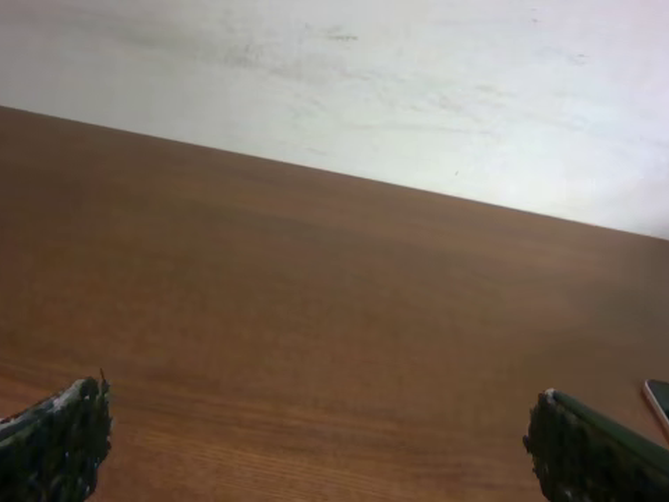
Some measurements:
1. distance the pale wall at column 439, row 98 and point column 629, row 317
32.3 centimetres
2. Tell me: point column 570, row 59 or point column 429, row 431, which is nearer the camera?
Point column 429, row 431
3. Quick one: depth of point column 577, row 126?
56.4 centimetres
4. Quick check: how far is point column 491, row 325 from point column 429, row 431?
14.2 centimetres
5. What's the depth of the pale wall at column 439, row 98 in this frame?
56.2 centimetres
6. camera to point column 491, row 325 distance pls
40.6 centimetres
